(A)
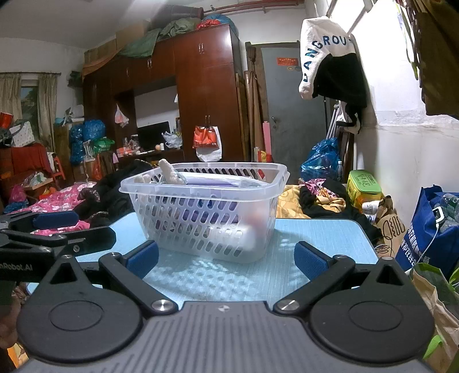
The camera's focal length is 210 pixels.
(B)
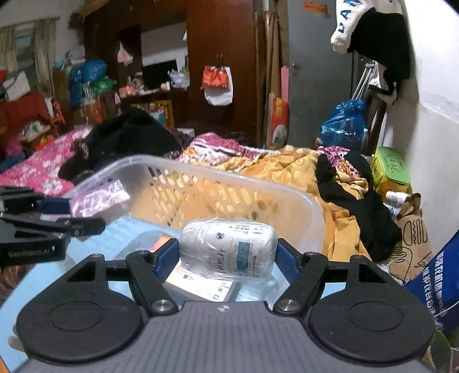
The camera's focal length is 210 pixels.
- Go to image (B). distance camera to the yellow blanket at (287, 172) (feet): 3.3
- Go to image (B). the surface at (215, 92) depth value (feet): 7.0
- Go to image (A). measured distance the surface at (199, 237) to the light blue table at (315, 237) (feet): 0.7
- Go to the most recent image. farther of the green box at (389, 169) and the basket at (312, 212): green box
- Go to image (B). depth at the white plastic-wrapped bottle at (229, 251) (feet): 0.4
